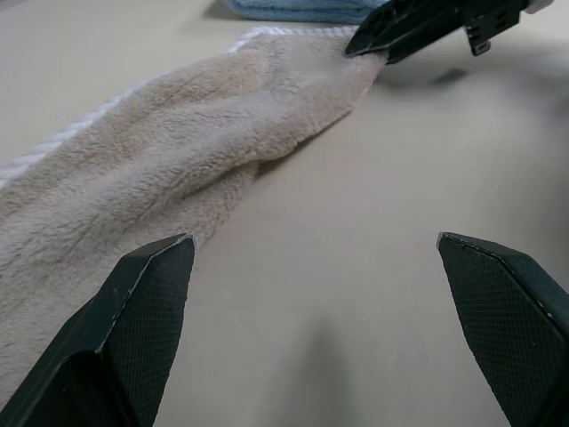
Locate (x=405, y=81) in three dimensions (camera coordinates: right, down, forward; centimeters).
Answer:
(8.0, -8.8, 23.1)

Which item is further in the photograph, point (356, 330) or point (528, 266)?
point (356, 330)

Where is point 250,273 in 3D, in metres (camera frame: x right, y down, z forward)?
(-0.014, 0.025, 0.147)

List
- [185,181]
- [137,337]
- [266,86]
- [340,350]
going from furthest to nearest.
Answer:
[266,86] > [185,181] > [340,350] > [137,337]

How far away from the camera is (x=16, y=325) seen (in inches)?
5.06

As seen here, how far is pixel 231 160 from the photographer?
0.567ft

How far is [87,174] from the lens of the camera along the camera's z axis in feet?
0.578

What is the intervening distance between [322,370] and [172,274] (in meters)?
0.067

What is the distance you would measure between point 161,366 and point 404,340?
87 millimetres

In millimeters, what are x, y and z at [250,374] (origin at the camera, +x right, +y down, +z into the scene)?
(-12, 55, 120)

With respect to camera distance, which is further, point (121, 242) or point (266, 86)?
point (266, 86)

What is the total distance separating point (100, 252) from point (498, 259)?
0.143 metres

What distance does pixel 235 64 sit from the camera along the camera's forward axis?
230 mm

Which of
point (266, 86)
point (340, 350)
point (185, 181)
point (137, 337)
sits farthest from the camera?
point (266, 86)

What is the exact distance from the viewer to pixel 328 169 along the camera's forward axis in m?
0.182

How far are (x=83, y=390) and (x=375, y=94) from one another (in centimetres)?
21.8

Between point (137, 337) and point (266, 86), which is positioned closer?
point (137, 337)

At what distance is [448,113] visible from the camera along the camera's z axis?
208 mm

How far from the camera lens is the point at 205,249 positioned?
15.3 cm

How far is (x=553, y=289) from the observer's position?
6.5 centimetres

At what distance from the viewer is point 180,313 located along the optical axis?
0.089 metres

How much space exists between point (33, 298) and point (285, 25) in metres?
0.298

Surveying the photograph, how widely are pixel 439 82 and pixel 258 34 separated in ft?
0.483
